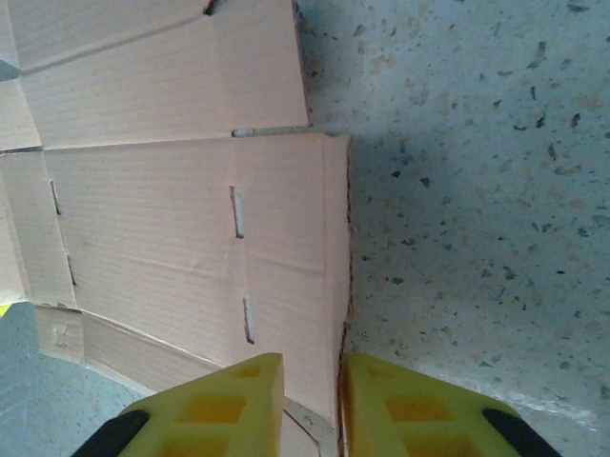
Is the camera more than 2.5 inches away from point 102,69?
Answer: yes
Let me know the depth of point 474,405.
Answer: 2.5 inches
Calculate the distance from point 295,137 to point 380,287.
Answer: 2.1 inches
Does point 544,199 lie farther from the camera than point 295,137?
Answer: no
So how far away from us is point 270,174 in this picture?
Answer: 4.7 inches
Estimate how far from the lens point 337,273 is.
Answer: 4.5 inches
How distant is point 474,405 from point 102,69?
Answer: 7.0 inches
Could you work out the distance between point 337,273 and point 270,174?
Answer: 1.5 inches
